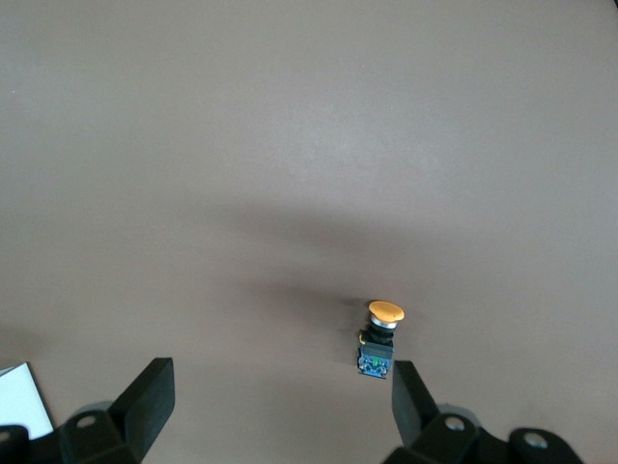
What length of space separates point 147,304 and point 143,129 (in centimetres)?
20.6

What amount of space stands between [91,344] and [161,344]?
0.305 ft

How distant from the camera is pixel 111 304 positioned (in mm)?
455

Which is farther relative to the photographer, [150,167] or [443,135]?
[150,167]

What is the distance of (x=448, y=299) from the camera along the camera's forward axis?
1.377 feet

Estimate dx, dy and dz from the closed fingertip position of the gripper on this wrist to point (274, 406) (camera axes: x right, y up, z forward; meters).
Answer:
(-0.035, -0.154, 0.295)

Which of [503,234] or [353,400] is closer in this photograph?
[503,234]

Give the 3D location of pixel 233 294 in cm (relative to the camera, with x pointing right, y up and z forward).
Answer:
(-9.2, -7.2, 44.0)

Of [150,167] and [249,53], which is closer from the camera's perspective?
[249,53]

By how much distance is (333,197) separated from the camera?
41.2cm

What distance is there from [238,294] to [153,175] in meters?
0.167

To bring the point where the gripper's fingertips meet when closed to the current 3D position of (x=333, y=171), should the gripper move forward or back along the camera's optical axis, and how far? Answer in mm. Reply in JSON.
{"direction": "forward", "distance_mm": 243}

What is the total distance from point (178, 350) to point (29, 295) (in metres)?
0.199

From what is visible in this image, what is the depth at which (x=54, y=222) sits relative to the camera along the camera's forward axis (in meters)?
0.443

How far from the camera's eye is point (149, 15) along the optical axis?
395 millimetres

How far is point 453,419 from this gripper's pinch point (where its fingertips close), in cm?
7.9

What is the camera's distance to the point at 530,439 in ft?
0.312

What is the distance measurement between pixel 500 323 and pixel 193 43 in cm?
45.7

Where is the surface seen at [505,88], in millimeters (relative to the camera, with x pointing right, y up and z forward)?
(198, 148, 379)

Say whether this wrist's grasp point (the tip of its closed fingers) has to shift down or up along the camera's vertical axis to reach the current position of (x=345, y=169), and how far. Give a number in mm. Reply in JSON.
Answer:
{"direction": "up", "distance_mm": 129}

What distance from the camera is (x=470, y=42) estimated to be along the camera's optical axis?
0.374 m

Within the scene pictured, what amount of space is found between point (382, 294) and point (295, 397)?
168 millimetres

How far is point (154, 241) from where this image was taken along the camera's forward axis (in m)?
0.436

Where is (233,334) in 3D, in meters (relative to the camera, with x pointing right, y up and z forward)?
(-0.094, -0.122, 0.448)

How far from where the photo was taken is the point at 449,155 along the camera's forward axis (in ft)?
1.293
